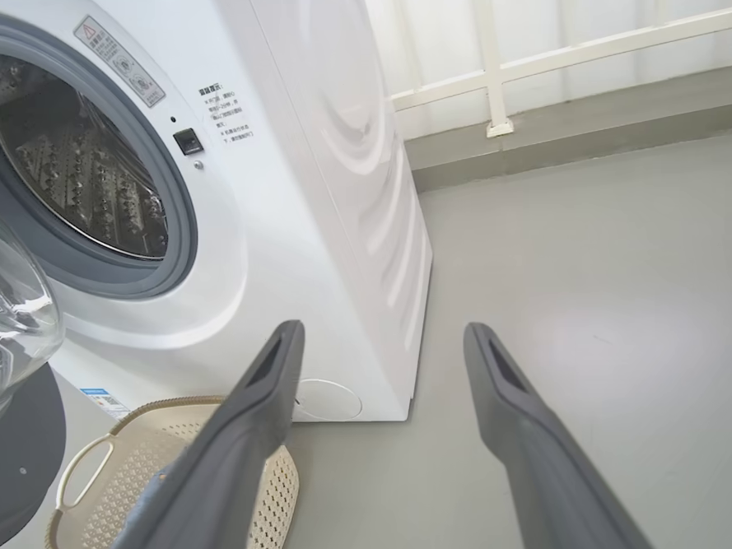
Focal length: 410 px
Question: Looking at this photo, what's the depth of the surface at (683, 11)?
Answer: 88 cm

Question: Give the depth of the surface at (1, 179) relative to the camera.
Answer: 49 cm

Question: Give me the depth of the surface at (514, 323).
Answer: 68 cm

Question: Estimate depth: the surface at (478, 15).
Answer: 94 cm

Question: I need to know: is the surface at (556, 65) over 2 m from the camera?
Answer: no

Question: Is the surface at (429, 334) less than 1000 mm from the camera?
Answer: yes

